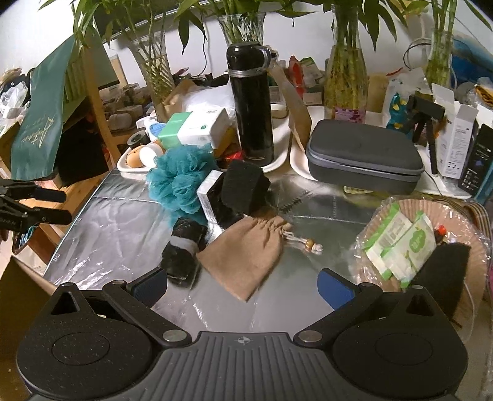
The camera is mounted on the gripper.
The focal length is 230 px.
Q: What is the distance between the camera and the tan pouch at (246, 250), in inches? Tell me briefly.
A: The range from the camera to the tan pouch at (246, 250) is 13.0 inches.
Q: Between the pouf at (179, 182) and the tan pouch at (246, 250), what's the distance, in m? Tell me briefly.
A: From the pouf at (179, 182) to the tan pouch at (246, 250) it is 0.152 metres.
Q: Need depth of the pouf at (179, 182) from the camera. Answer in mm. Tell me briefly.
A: From where the picture was taken, the pouf at (179, 182) is about 360 millimetres away.
